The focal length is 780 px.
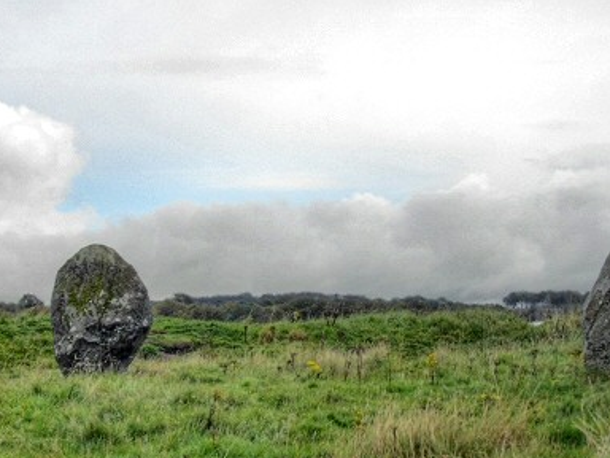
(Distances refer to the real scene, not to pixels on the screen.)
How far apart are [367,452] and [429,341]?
21993 millimetres

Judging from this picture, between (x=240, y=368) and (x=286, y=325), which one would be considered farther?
(x=286, y=325)

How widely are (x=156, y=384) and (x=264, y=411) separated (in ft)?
11.3

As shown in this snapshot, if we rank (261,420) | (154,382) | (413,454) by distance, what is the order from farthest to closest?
(154,382) > (261,420) > (413,454)

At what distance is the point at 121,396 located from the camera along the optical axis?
13.5 m

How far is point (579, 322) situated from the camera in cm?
2977

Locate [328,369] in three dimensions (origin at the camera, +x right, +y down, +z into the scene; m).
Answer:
(0.49, 3.20, 18.04)

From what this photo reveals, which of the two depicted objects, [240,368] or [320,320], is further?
[320,320]

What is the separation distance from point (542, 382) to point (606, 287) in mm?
2905

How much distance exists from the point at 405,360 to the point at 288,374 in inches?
163

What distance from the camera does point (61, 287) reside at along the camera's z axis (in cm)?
1912

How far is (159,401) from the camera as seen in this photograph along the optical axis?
525 inches

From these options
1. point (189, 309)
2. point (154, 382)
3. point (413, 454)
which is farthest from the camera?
point (189, 309)

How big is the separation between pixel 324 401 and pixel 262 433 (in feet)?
10.4

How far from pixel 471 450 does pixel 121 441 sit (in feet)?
15.5

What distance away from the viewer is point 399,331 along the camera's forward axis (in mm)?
31586

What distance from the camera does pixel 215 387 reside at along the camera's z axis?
15176 mm

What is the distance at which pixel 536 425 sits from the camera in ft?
38.8

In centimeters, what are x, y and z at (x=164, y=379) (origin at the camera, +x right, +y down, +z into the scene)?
(-306, 328, 1683)

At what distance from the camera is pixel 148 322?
19.2m

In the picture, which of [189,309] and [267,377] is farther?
[189,309]

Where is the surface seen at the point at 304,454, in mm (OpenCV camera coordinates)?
(-31, 2913, 10269)

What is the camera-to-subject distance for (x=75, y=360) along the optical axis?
60.3ft
